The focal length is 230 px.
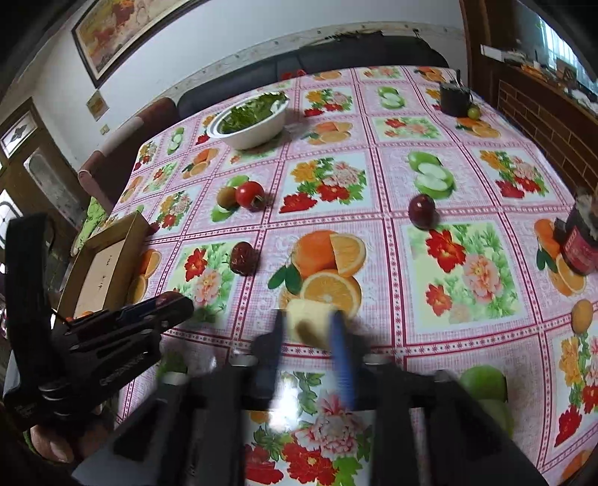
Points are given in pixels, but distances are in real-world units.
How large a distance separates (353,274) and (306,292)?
39 mm

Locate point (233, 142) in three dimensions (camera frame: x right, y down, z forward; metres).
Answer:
(-0.113, -0.180, 0.316)

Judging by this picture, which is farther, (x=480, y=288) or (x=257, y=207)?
(x=257, y=207)

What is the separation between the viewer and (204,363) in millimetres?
162

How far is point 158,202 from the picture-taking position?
0.351 m

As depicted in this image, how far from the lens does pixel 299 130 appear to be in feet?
1.127

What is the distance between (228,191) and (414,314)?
0.235 metres

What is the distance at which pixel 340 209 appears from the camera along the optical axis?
0.220 metres

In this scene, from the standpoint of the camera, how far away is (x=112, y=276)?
21.0 cm

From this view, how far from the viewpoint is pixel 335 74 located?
38.3cm

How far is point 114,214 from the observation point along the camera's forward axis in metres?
0.407

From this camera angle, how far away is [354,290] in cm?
16.9

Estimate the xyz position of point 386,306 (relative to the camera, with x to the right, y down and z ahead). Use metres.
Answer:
(0.058, 0.035, 0.154)

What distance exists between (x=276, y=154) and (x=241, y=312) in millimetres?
233

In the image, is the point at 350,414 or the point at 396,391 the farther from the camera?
the point at 350,414

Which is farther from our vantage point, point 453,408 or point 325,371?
point 325,371

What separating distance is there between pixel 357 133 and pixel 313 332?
29.2 cm

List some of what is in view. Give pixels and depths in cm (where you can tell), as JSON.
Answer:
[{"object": "pale yellow fruit chunk", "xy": [307, 323], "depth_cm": 11.4}, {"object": "small orange fruit", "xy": [582, 316]}, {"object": "red-labelled jar", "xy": [579, 239]}]
